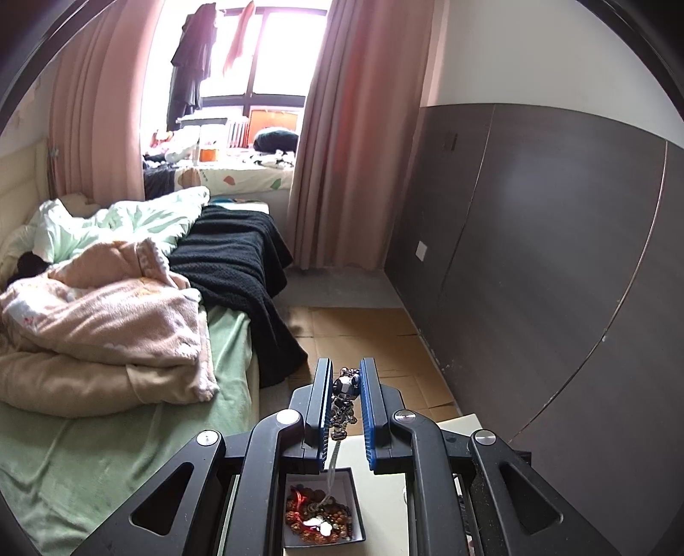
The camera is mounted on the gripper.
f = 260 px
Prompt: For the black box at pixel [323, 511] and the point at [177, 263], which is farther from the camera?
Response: the point at [177, 263]

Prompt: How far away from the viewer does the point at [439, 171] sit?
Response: approx. 114.3 cm

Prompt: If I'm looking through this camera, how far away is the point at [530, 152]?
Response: approx. 60.1 cm

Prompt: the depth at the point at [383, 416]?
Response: approx. 7.9 cm

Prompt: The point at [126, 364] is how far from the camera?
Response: approx. 32.9 cm

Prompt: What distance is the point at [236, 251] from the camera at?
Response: approx. 83.3 cm

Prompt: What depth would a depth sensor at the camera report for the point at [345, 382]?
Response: approx. 12.8 cm

